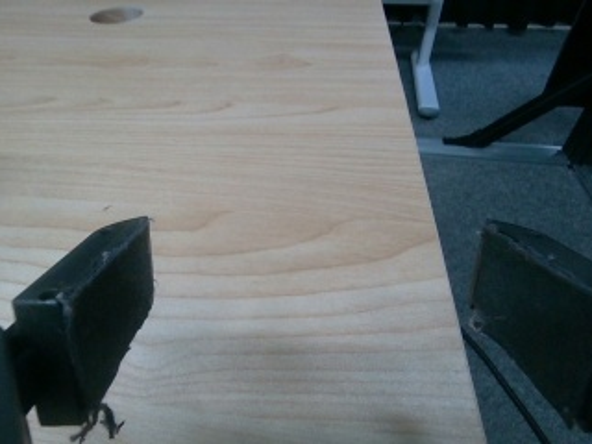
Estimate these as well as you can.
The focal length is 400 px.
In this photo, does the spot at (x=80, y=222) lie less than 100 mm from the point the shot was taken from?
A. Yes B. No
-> B
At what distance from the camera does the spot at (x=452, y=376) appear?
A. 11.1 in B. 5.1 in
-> B
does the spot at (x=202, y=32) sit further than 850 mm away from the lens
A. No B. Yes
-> A
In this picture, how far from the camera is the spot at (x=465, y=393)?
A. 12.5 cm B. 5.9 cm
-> A
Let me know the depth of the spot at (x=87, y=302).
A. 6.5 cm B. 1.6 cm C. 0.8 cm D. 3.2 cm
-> A
